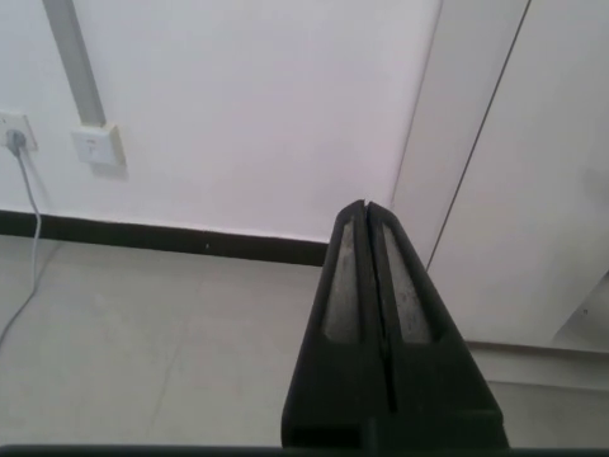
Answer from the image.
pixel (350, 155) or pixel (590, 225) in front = pixel (590, 225)
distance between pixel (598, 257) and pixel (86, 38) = 31.1 inches
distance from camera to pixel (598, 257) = 20.0 inches
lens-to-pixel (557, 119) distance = 15.3 inches
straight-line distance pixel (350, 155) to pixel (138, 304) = 19.5 inches
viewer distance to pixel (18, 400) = 27.0 inches
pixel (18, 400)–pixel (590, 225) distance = 34.2 inches
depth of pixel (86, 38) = 25.7 inches
